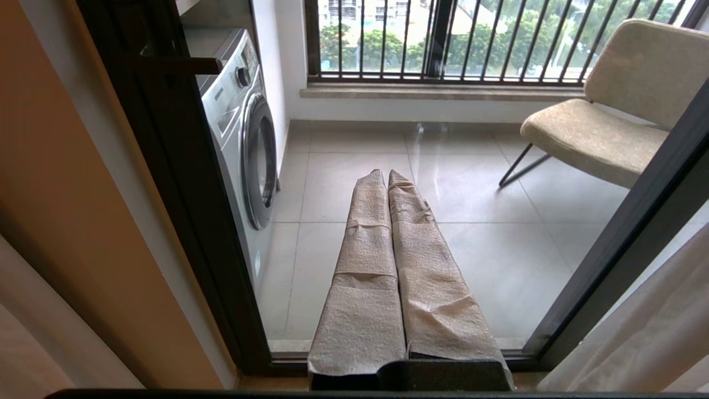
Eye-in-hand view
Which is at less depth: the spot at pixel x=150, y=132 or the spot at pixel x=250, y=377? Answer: spot at pixel x=150, y=132
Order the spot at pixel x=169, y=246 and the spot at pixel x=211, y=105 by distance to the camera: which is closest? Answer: spot at pixel x=169, y=246
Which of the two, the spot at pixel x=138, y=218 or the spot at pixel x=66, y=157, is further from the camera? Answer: spot at pixel x=138, y=218
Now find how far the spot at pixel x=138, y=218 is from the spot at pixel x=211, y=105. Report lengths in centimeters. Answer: 39.8
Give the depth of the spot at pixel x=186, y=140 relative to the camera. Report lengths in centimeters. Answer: 59.8
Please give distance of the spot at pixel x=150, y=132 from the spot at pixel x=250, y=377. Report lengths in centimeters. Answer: 89.1
